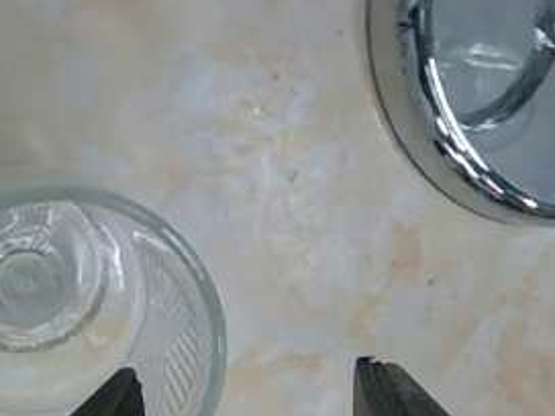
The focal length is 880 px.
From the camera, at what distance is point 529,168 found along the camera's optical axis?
1.003 feet

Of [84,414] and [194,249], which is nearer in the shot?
[84,414]

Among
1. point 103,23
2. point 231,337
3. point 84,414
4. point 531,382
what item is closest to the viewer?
point 84,414

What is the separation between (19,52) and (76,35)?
1.8 cm

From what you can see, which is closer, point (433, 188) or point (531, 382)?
point (433, 188)

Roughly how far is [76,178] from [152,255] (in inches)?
1.36

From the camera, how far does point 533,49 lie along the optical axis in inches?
11.80

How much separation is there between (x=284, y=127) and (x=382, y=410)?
18.7 centimetres

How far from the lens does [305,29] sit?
29.4 centimetres

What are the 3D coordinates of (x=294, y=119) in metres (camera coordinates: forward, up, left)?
(0.297, 0.029, -0.005)

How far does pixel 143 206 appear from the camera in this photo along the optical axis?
0.283m

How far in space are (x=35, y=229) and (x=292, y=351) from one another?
0.319ft

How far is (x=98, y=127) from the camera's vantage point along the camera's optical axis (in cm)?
27.6

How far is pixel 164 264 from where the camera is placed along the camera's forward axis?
28.7 centimetres

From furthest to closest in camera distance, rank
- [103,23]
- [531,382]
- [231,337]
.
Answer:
[531,382] > [231,337] > [103,23]

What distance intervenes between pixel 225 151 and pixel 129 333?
6.7 centimetres

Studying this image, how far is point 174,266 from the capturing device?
0.945ft

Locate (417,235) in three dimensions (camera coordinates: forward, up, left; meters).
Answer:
(0.317, -0.010, -0.050)

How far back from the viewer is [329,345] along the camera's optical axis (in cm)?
31.0

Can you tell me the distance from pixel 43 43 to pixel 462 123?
0.136 metres

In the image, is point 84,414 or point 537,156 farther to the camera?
point 537,156

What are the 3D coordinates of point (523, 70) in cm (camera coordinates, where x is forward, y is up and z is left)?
(29.9, 4.5, -8.2)

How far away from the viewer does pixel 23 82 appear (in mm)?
267
